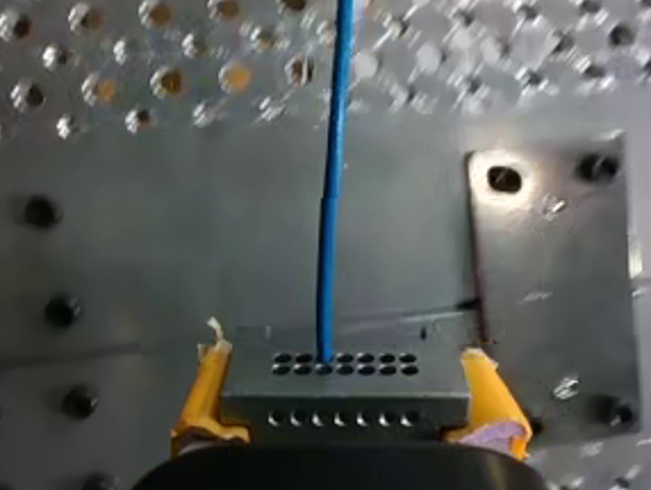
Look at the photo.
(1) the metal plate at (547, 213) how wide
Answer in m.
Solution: 0.048
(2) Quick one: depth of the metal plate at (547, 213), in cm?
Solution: 21.4
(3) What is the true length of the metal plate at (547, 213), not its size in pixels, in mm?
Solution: 96
